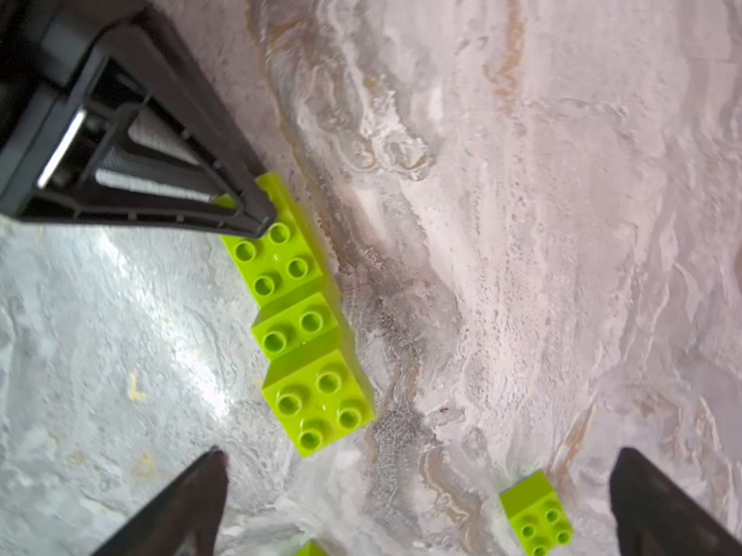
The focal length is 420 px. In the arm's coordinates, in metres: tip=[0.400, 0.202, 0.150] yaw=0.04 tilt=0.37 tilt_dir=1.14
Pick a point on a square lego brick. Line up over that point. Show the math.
Square lego brick: at (319, 393)
Where the gripper would land: (371, 299)
Error right in the image ≈ -0.025 m
Error up in the image ≈ -0.012 m
Image right, in the arm's axes = (cos(yaw), sin(yaw)) = (cos(0.04), sin(0.04)) = (0.999, 0.040)
Image up, in the arm's axes = (-sin(yaw), cos(yaw)) = (-0.040, 0.999)
Move = error right × image right + error up × image up = -0.025 × (0.999, 0.040) + (-0.012) × (-0.040, 0.999) = (-0.024, -0.013) m
New position = tip + move = (0.400, 0.202) + (-0.024, -0.013) = (0.376, 0.189) m
Length of the move = √((-0.024)² + (-0.013)²) = 0.027 m
Already lined up (within 0.02 m)? 0.027 ≥ 0.02, so no
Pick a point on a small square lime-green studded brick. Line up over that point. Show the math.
Small square lime-green studded brick: at (541, 524)
Where the gripper would land: (371, 299)
Error right in the image ≈ 0.097 m
Error up in the image ≈ -0.126 m
Image right, in the arm's axes = (cos(yaw), sin(yaw)) = (cos(0.04), sin(0.04)) = (0.999, 0.040)
Image up, in the arm's axes = (-sin(yaw), cos(yaw)) = (-0.040, 0.999)
Move = error right × image right + error up × image up = 0.097 × (0.999, 0.040) + (-0.126) × (-0.040, 0.999) = (0.102, -0.122) m
New position = tip + move = (0.400, 0.202) + (0.102, -0.122) = (0.502, 0.080) m
Length of the move = √(0.102² + (-0.122)²) = 0.159 m
Already lined up (within 0.02 m)? 0.159 ≥ 0.02, so no
